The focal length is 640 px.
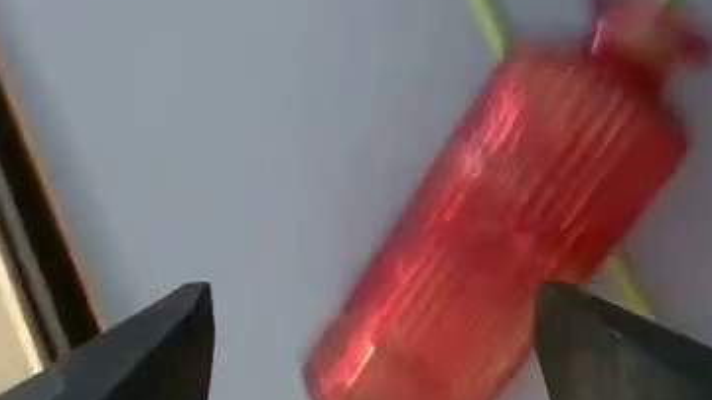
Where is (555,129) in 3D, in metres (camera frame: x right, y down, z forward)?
(0.044, -0.016, 0.145)

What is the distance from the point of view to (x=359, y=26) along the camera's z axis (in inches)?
8.53

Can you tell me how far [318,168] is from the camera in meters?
0.22

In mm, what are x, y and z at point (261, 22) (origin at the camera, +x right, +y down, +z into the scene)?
(-35, -64, 231)

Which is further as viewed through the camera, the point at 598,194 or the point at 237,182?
the point at 237,182

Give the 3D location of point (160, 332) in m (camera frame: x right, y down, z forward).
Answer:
(-0.026, 0.017, 0.082)

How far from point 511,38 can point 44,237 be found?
205 millimetres

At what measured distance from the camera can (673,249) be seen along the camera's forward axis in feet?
0.60

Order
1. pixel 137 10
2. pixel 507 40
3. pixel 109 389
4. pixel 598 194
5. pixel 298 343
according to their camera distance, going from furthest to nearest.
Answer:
pixel 137 10 > pixel 298 343 > pixel 507 40 > pixel 598 194 > pixel 109 389

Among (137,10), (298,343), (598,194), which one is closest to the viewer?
(598,194)

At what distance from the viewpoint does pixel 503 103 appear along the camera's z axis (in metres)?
0.15

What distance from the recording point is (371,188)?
216 millimetres

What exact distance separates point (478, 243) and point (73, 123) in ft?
0.63

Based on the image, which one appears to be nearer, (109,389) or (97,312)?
(109,389)

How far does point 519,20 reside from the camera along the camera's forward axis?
0.649ft

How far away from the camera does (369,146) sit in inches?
8.50

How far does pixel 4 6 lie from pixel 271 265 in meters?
0.18

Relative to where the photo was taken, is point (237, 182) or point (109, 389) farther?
point (237, 182)

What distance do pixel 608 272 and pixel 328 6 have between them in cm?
12.4

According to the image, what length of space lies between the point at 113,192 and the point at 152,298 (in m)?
0.05

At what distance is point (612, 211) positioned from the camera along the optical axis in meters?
0.15

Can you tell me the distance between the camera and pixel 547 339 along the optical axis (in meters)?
0.10

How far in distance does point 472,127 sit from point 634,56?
3.9cm
